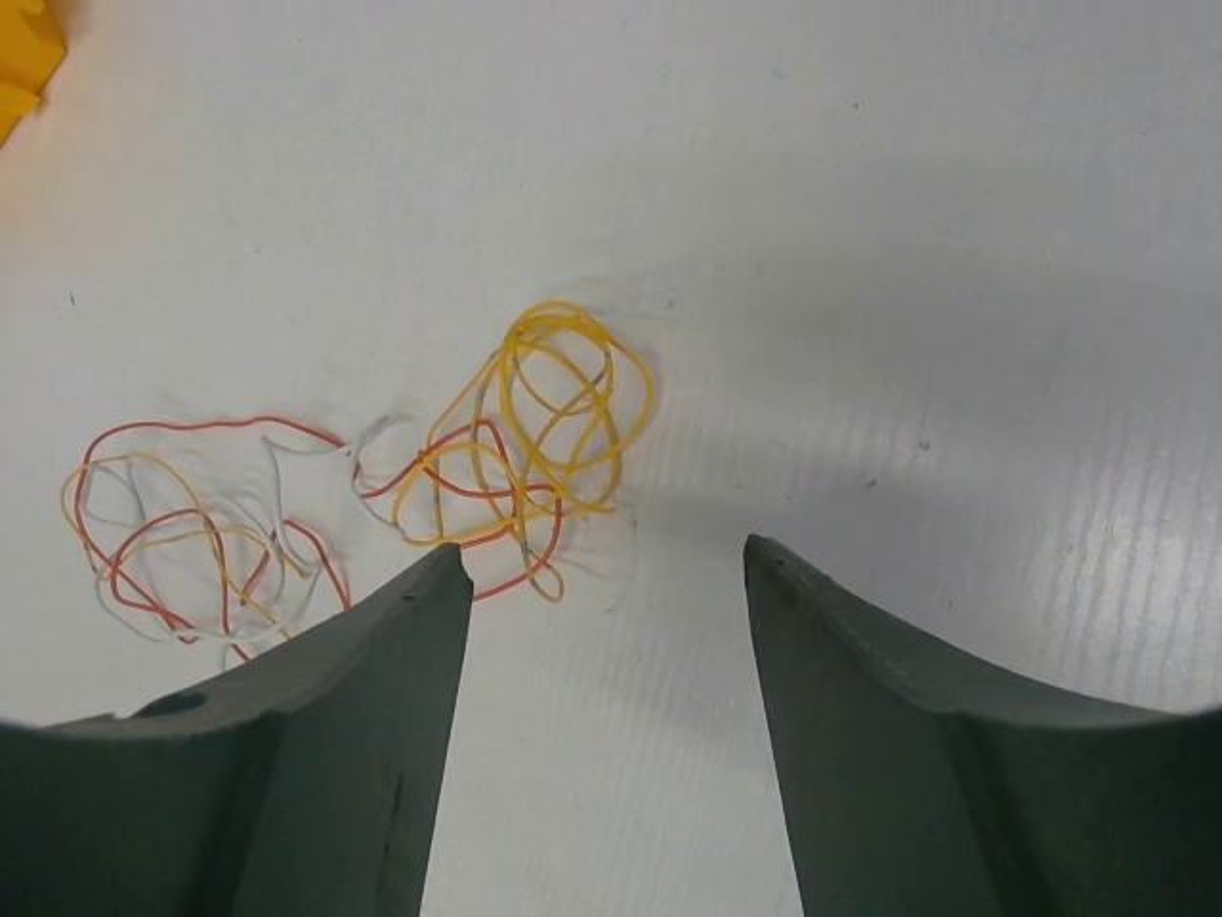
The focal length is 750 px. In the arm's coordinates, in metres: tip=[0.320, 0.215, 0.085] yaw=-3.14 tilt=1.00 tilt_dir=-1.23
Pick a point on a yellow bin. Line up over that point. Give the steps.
Yellow bin: pixel (31, 42)
Where the gripper would land: (724, 539)
Gap right in the picture ~ -0.332 m
Gap up in the picture ~ 0.227 m
Picture right, in the arm's axes = (cos(yaw), sin(yaw)) = (cos(-3.14), sin(-3.14)) = (-1.000, -0.002)
Picture up, in the arm's axes = (-sin(yaw), cos(yaw)) = (0.002, -1.000)
Move = gap right * picture right + gap up * picture up = -0.332 * (-1.000, -0.002) + 0.227 * (0.002, -1.000) = (0.332, -0.226) m
Target = tip + move = (0.320, 0.215) + (0.332, -0.226) = (0.652, -0.011) m
Length of the move = sqrt(0.332**2 + (-0.226)**2) = 0.402 m
Already lined up (within 0.02 m)? 0.402 >= 0.02, so no
